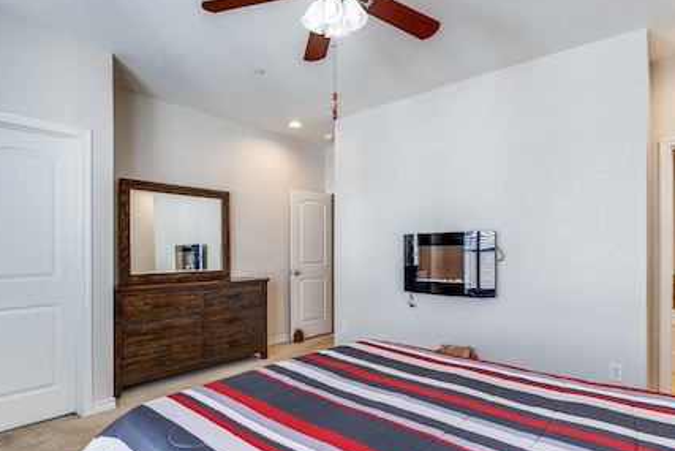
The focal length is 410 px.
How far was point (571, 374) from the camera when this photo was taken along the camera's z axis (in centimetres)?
291

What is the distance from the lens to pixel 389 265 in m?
4.05

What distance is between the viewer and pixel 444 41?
3.00 metres

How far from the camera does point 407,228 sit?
3.93 meters

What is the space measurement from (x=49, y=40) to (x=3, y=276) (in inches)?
63.1

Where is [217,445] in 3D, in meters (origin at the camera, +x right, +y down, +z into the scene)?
(-0.36, 0.66, 1.17)

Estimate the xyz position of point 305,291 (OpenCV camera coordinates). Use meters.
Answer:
(-0.41, 0.89, 5.30)

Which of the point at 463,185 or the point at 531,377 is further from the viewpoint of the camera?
the point at 463,185

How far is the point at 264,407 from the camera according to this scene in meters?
1.46

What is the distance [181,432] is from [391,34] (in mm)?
2676

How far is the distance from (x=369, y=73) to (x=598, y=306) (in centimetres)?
250

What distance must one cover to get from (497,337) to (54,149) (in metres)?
3.62

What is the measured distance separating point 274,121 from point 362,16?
3.12 metres

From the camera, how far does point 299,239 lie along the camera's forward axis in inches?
207

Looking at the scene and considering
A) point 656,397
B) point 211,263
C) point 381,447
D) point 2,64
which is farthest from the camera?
point 211,263

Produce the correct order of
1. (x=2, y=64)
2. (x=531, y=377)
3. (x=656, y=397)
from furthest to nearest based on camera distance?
(x=2, y=64), (x=531, y=377), (x=656, y=397)

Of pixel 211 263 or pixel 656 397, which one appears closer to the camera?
pixel 656 397

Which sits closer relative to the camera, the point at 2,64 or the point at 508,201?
the point at 2,64

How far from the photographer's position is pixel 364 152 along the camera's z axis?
14.3ft

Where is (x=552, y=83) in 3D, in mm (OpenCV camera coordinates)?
(1628, -1063, 3147)

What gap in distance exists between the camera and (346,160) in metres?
4.48

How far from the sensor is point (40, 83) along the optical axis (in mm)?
2834

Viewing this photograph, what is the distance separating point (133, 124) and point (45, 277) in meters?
1.74
